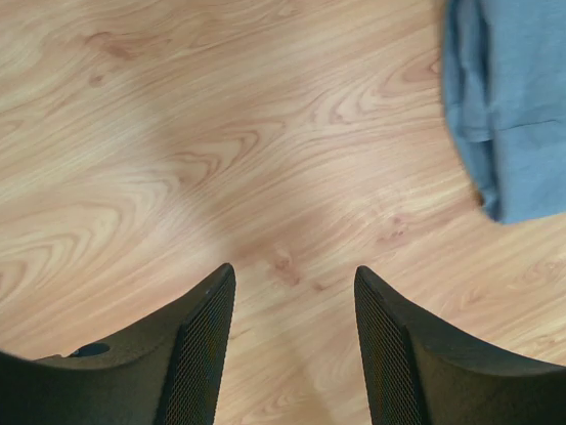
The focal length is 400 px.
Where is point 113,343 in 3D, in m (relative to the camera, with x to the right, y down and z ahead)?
(-0.033, 0.025, 0.077)

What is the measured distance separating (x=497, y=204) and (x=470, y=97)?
9.1cm

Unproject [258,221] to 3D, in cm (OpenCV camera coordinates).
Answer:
(-1.7, 0.6, 27.8)

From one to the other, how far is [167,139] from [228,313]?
148 millimetres

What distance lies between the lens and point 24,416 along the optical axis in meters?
0.040

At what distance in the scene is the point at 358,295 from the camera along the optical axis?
137 mm

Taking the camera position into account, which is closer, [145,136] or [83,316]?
[145,136]

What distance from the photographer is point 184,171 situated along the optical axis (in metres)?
0.256

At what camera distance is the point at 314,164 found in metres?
0.272

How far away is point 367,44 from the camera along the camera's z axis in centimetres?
25.2

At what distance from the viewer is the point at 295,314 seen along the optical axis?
310mm

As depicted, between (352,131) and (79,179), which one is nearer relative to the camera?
(79,179)

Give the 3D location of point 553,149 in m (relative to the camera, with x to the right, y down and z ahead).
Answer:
(0.200, -0.047, 0.287)

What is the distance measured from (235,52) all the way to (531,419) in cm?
23.5

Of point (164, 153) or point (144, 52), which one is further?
point (164, 153)

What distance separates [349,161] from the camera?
276 millimetres

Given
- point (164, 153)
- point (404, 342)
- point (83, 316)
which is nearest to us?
point (404, 342)

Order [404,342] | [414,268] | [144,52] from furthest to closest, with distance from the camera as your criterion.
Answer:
[414,268]
[144,52]
[404,342]

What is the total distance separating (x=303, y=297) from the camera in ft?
1.002

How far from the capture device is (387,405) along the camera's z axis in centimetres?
9.4

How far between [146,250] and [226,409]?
0.510ft

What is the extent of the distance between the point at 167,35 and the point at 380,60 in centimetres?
13.1

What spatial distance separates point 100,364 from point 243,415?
0.313 metres
